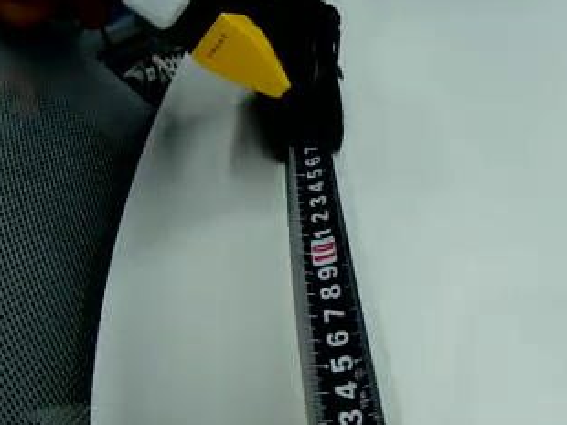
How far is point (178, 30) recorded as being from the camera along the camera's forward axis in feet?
0.555

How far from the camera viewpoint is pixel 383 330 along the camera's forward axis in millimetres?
142

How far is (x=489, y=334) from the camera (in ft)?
0.421

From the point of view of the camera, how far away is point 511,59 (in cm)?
26.0

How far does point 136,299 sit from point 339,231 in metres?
0.110

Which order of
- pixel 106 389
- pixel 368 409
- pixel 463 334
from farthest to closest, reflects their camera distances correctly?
pixel 106 389 → pixel 463 334 → pixel 368 409

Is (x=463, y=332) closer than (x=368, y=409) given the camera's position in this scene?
No

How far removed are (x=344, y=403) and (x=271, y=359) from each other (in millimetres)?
41

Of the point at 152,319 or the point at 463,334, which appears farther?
the point at 152,319

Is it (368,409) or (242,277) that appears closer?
(368,409)

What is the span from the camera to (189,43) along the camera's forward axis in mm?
171

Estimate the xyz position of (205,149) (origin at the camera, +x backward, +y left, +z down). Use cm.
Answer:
(-25.7, 5.3, -4.4)

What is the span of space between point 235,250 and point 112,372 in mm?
86

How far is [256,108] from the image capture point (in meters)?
0.274

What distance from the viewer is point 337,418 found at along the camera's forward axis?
4.39 inches

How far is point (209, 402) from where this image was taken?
0.142 metres

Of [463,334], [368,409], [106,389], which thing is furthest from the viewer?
[106,389]

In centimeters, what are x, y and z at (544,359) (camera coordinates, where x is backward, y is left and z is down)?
(-11.4, -9.8, 5.3)

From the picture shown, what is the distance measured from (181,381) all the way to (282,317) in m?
0.053

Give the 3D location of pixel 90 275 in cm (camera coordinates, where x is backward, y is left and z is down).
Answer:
(-23.3, 13.0, 3.4)

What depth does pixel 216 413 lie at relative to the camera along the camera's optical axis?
138mm

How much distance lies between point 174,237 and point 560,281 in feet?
0.638

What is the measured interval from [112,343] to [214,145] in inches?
5.51
